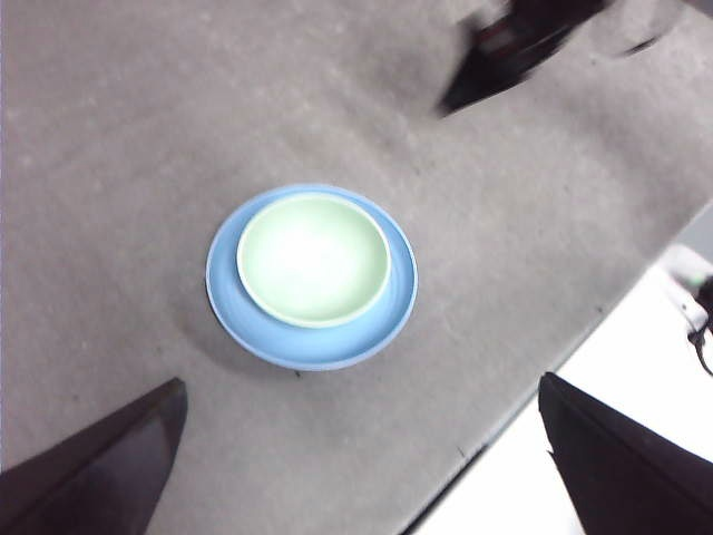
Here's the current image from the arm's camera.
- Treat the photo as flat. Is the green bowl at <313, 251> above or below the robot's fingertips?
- above
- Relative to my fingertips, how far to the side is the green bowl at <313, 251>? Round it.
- 5cm to the left
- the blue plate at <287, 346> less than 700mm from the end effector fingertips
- yes
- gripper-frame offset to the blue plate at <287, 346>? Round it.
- 7cm to the left, 16cm down, 30cm forward
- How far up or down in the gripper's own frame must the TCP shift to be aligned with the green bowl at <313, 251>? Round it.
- 9cm down
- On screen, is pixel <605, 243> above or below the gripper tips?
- above
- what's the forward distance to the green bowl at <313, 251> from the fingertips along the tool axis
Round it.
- about 38cm
